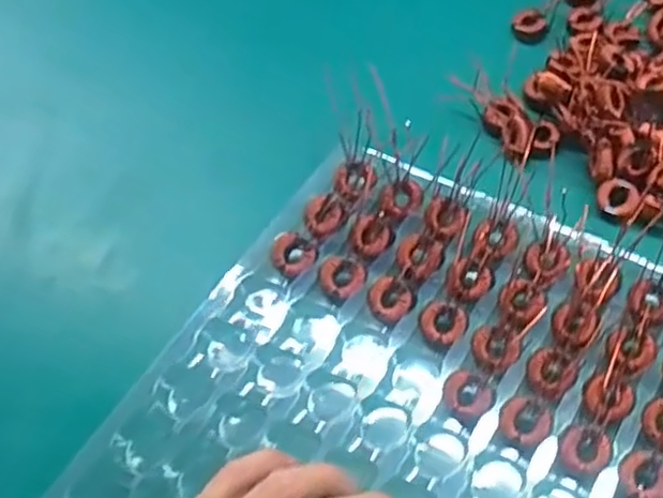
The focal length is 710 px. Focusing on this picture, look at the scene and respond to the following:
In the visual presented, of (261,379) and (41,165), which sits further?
(41,165)

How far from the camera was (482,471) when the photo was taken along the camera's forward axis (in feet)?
1.176

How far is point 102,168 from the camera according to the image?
53.6 cm

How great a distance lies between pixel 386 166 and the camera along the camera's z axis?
18.13 inches

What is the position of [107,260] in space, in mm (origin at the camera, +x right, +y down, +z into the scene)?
(-133, 11, 488)

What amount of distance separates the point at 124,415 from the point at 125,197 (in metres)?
0.172

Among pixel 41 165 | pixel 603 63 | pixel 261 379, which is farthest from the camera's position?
pixel 41 165

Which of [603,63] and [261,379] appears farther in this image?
[603,63]

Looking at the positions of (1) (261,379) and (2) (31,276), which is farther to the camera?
(2) (31,276)

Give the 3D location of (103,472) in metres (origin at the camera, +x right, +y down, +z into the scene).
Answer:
(-0.113, 0.117, 0.391)

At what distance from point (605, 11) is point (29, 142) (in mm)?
427

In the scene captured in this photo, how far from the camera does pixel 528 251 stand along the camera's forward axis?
16.32 inches

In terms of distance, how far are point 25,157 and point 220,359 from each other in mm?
225

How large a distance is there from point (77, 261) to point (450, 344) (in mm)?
241

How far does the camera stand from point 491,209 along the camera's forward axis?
431mm

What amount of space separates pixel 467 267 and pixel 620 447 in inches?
5.48

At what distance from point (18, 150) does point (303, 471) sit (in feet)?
1.105

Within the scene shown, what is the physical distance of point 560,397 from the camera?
35.8 centimetres

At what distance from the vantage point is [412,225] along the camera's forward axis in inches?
17.34

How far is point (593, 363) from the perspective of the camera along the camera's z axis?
0.365 m

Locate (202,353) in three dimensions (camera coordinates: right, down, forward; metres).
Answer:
(-0.067, 0.060, 0.416)

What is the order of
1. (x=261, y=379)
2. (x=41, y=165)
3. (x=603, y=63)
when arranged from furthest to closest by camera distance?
(x=41, y=165) → (x=603, y=63) → (x=261, y=379)

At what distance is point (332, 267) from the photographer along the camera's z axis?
0.434m
